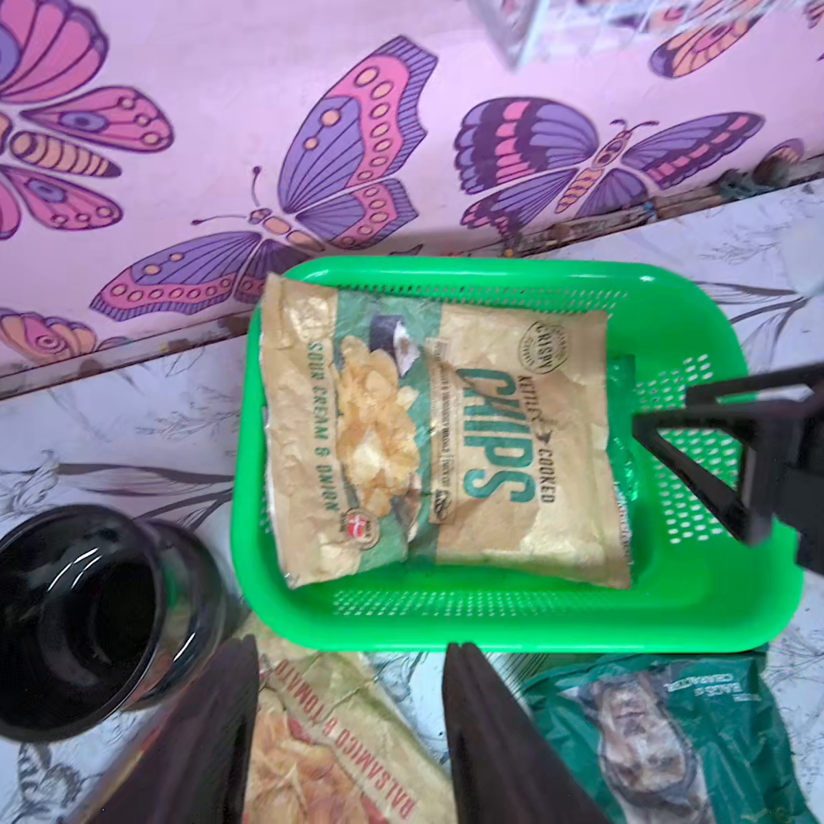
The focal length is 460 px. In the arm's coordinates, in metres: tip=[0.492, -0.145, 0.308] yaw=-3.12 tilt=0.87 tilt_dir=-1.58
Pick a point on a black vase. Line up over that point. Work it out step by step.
Black vase: at (88, 627)
Going straight down, the gripper lands at: (344, 630)
Offset right in the image ≈ -0.147 m
Offset up in the image ≈ 0.002 m
Image right, in the arm's axes = (cos(yaw), sin(yaw)) = (cos(-3.12), sin(-3.12)) = (-1.000, -0.022)
Image up, in the arm's axes = (-sin(yaw), cos(yaw)) = (0.022, -1.000)
Move = offset right × image right + offset up × image up = -0.147 × (-1.000, -0.022) + 0.002 × (0.022, -1.000) = (0.147, 0.001) m
New position = tip + move = (0.492, -0.145) + (0.147, 0.001) = (0.639, -0.144) m
Distance to move = √(0.147² + 0.001²) = 0.147 m
Lined up before moving (within 0.02 m)? 0.147 ≥ 0.02, so no
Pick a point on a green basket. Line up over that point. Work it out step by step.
Green basket: at (711, 596)
Going straight down, the gripper lands at: (344, 630)
Offset right in the image ≈ 0.256 m
Offset up in the image ≈ 0.017 m
Image right, in the arm's axes = (cos(yaw), sin(yaw)) = (cos(-3.12), sin(-3.12)) = (-1.000, -0.022)
Image up, in the arm's axes = (-sin(yaw), cos(yaw)) = (0.022, -1.000)
Move = offset right × image right + offset up × image up = 0.256 × (-1.000, -0.022) + 0.017 × (0.022, -1.000) = (-0.256, -0.023) m
New position = tip + move = (0.492, -0.145) + (-0.256, -0.023) = (0.236, -0.168) m
Distance to move = √((-0.256)² + (-0.023)²) = 0.257 m
Lined up before moving (within 0.02 m)? 0.257 ≥ 0.02, so no
